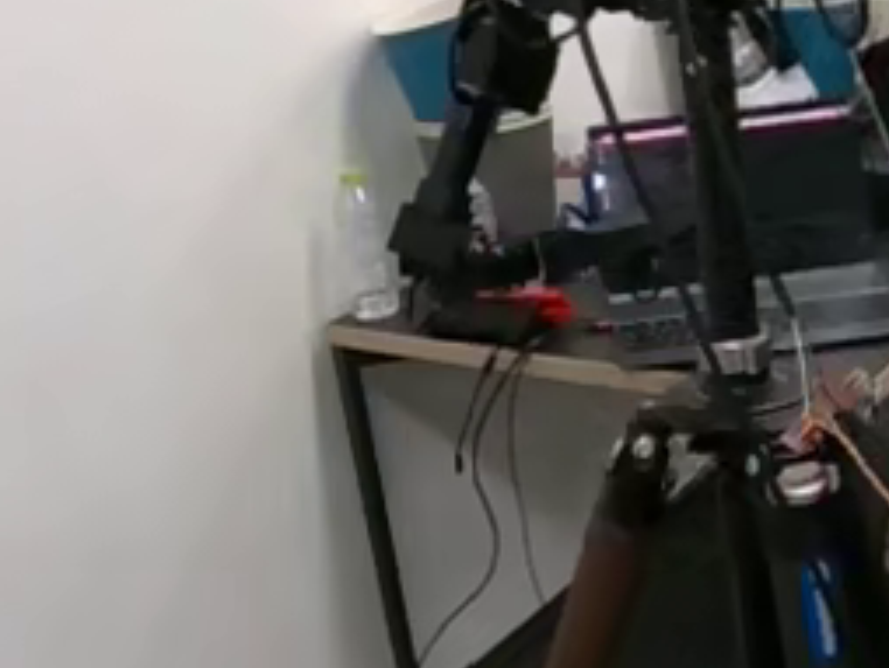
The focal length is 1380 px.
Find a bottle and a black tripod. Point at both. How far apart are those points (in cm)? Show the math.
Bottle: pixel (362, 229), depth ≈ 190.6 cm
Black tripod: pixel (813, 585), depth ≈ 77.8 cm
Difference in the image plane ≈ 56.3 cm
Depth difference = 190.6 − 77.8 = 112.8 cm
Distance = √(difference in the image plane² + depth difference²) = √(56.3² + 112.8²) = 126.1 cm
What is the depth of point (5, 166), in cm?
146.2
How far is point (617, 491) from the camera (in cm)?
84.7
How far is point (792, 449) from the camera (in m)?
0.77
